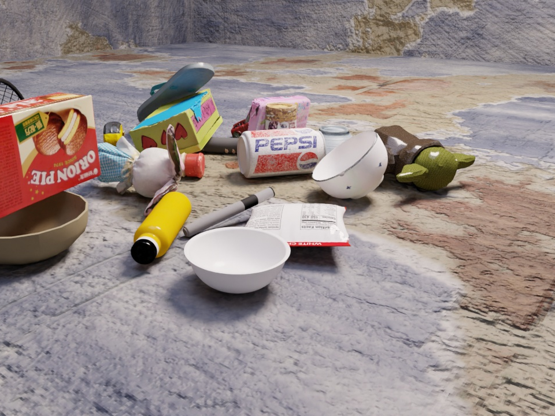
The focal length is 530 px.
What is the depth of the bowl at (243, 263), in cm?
55.9
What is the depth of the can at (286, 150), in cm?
89.2
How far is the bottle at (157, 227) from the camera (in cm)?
64.9
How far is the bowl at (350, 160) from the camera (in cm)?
78.6
